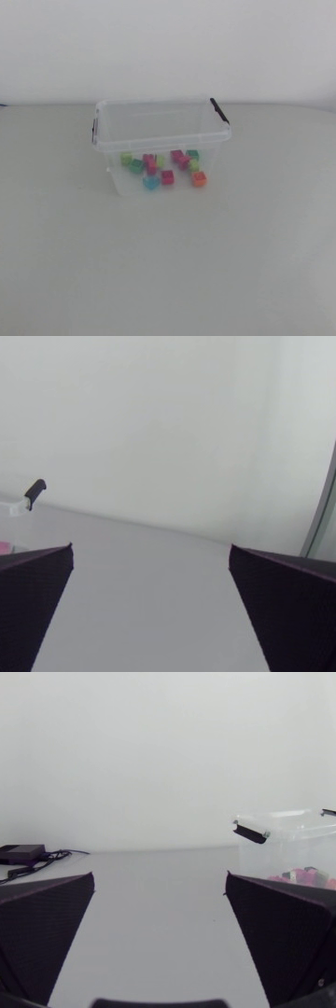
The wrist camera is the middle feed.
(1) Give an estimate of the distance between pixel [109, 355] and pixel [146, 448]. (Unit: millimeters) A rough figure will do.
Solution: 309 mm
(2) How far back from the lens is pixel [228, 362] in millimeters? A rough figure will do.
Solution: 701 mm
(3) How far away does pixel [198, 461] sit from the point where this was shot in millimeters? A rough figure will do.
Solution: 793 mm
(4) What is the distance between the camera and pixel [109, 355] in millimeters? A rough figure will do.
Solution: 659 mm
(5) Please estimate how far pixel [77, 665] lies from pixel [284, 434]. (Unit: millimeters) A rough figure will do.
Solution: 859 mm
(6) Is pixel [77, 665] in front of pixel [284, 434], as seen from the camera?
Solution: Yes
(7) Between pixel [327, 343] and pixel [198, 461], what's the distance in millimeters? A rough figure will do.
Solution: 708 mm
